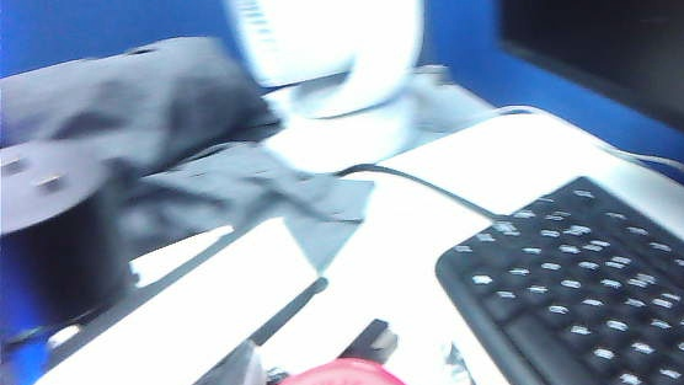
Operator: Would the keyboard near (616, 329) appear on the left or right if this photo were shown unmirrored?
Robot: right
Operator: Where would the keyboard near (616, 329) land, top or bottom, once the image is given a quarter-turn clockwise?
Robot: bottom
